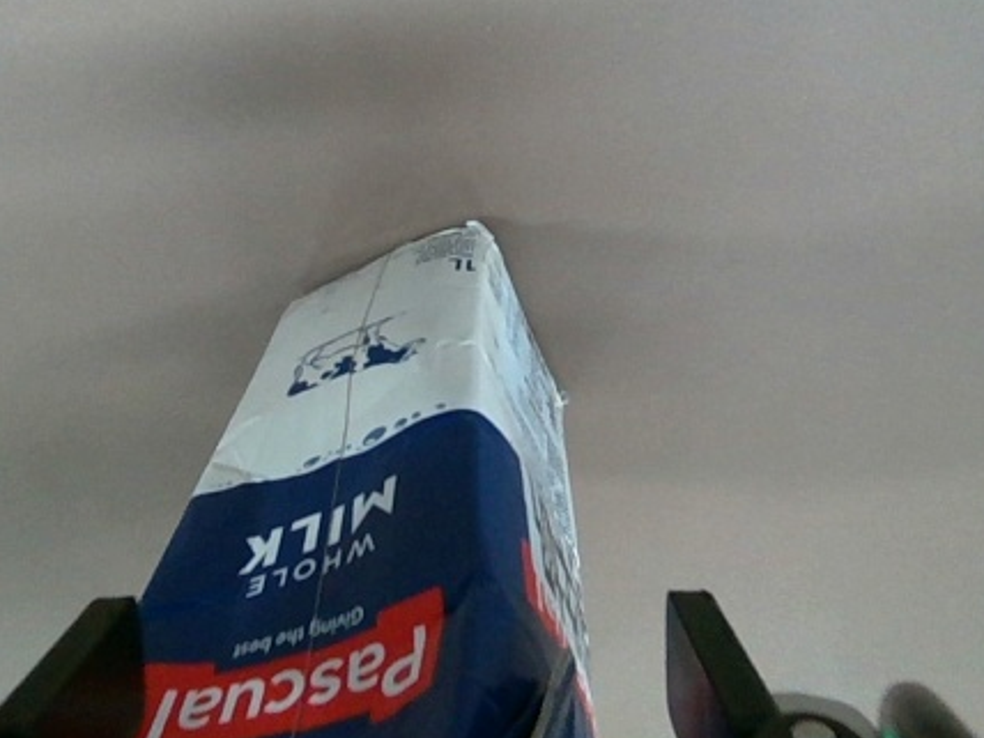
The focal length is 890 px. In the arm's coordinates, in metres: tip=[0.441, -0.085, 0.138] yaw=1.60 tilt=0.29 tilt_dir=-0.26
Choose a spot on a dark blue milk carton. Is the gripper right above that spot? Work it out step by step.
Dark blue milk carton: at (362, 619)
Going straight down, the gripper lands at: (460, 302)
Offset right in the picture: about -0.004 m
Offset up in the picture: about 0.015 m, after correcting for the viewing angle (in raw pixels, the point is below the landing spot)
Picture right, in the arm's axes = (cos(yaw), sin(yaw)) = (cos(1.60), sin(1.60)) = (-0.029, 1.000)
Picture up, in the arm's axes = (-sin(yaw), cos(yaw)) = (-1.000, -0.029)
Move = offset right * picture right + offset up * picture up = -0.004 * (-0.029, 1.000) + 0.015 * (-1.000, -0.029) = (-0.015, -0.004) m
Goal = tip + move = (0.441, -0.085) + (-0.015, -0.004) = (0.426, -0.089) m
Length of the move = sqrt((-0.015)^2 + (-0.004)^2) = 0.016 m
Lined up (within 0.02 m)? 0.016 < 0.02, so yes
